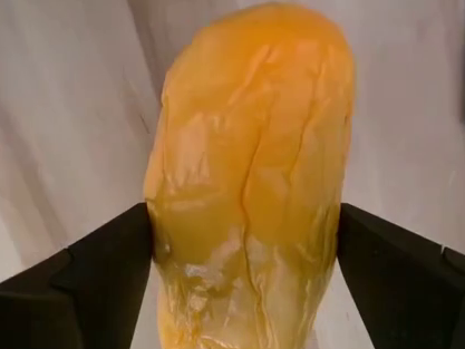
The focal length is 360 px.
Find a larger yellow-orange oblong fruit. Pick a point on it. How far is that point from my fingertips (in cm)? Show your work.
Where the fingertips would meet: at (246, 222), depth: about 11.0 cm
Larger yellow-orange oblong fruit: at (250, 156), depth: about 8.3 cm
Forward = object depth - fingertip depth = 8.3 - 11.0 = -2.7 cm
Right of the fingertips: about -0.2 cm
Down from the fingertips: about -2.0 cm
Total distance = sqrt(forward^2 + right^2 + down^2) = sqrt((-2.7)^2 + (-0.2)^2 + (-2.0)^2) = 3.4 cm
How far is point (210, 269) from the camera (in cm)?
8.8
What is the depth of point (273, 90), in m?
0.082
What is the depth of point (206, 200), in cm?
8.5
